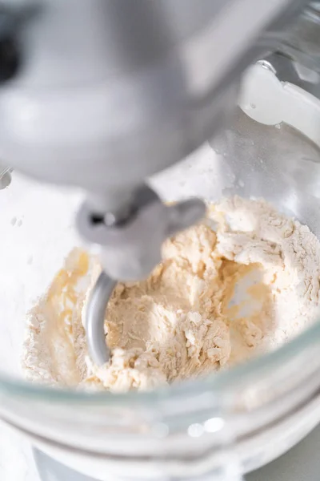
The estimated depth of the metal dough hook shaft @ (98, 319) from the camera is 68 centimeters.
